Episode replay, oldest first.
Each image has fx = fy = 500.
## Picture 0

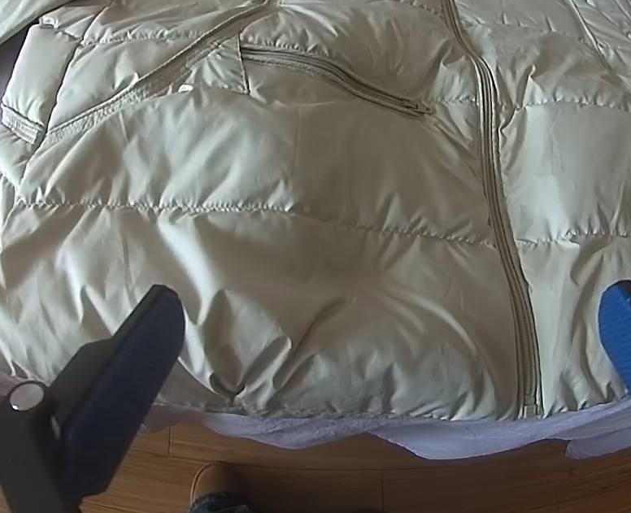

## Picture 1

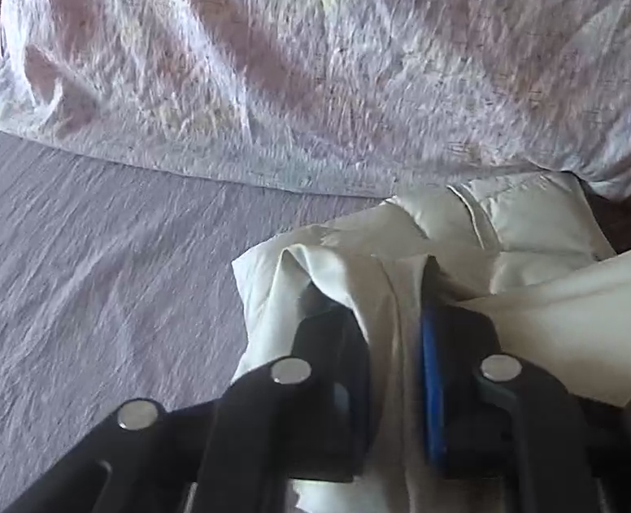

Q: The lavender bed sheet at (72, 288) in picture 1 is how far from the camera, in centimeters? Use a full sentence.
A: The distance between the lens and the lavender bed sheet at (72, 288) in picture 1 is 30.6 centimeters.
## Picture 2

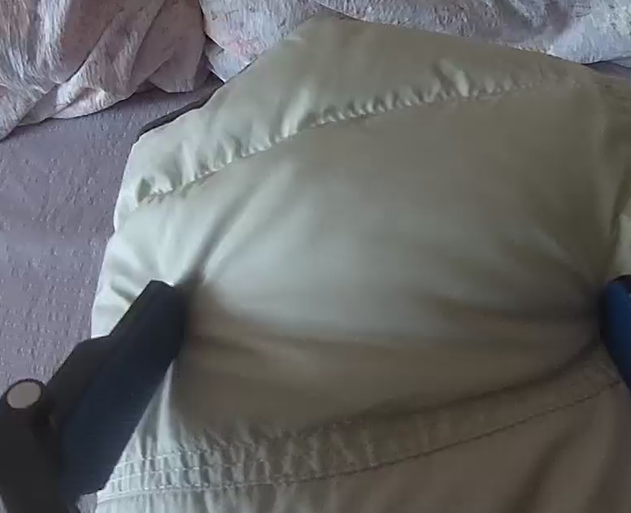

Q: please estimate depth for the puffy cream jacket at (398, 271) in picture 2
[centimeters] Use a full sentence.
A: From where the picture was taken, the puffy cream jacket at (398, 271) in picture 2 is about 10.4 centimeters away.
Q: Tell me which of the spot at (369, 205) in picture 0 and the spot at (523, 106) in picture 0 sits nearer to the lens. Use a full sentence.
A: Comparing the spot at (369, 205) in picture 0 and the spot at (523, 106) in picture 0, the smaller distance from the camera belongs to the spot at (369, 205) in picture 0.
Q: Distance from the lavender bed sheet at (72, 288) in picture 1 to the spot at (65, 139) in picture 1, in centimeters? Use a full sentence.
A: Between the spot at (65, 139) in picture 1 and the lavender bed sheet at (72, 288) in picture 1, the distance is 12.0 centimeters.
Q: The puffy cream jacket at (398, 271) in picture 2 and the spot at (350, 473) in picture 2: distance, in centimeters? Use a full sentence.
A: Measured point to point, the puffy cream jacket at (398, 271) in picture 2 and the spot at (350, 473) in picture 2 are 4.5 centimeters apart.
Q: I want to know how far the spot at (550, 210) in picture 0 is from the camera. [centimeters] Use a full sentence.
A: As far as I can tell, the spot at (550, 210) in picture 0 is 26.1 centimeters from the camera.
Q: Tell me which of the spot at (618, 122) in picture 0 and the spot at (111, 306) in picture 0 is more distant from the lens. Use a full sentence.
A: Of the spot at (618, 122) in picture 0 and the spot at (111, 306) in picture 0, the one with the larger depth is the spot at (618, 122) in picture 0.
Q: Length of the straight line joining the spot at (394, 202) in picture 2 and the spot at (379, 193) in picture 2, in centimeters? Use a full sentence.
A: Taking depth into account, the spot at (394, 202) in picture 2 and the spot at (379, 193) in picture 2 are 0.4 centimeters apart.
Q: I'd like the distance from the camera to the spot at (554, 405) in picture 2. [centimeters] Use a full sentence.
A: From where the picture was taken, the spot at (554, 405) in picture 2 is about 10.0 centimeters away.
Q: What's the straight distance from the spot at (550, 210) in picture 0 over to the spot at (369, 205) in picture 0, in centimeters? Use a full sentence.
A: The distance from the spot at (550, 210) in picture 0 to the spot at (369, 205) in picture 0 is 10.8 centimeters.
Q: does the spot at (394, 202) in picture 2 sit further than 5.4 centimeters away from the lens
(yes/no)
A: yes
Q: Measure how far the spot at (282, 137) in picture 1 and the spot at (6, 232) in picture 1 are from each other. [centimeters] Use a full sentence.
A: The Euclidean distance from the spot at (282, 137) in picture 1 to the spot at (6, 232) in picture 1 measures 22.0 centimeters.
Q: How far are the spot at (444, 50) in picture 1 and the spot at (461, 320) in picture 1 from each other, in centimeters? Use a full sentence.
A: The 3D distance between the spot at (444, 50) in picture 1 and the spot at (461, 320) in picture 1 comes to 21.4 centimeters.
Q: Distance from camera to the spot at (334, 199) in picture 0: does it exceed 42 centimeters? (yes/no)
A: no
